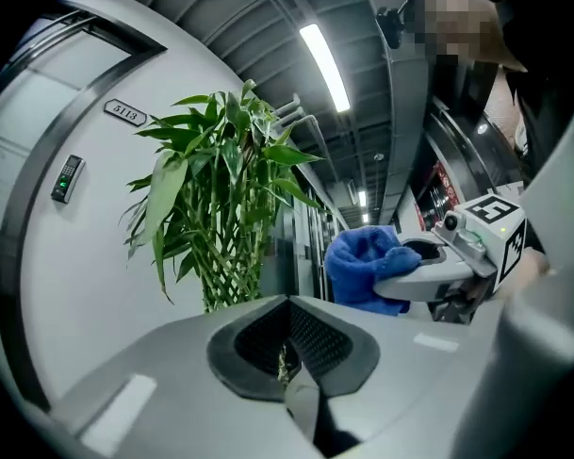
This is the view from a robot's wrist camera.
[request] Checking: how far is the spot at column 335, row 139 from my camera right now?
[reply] 2272 mm
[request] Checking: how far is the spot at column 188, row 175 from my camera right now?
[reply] 199 mm
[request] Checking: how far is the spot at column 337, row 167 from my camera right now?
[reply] 2898 mm
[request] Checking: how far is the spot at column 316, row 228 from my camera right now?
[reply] 2360 mm
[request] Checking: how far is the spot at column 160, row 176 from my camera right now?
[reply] 165 mm
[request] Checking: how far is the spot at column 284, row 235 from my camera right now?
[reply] 1575 mm
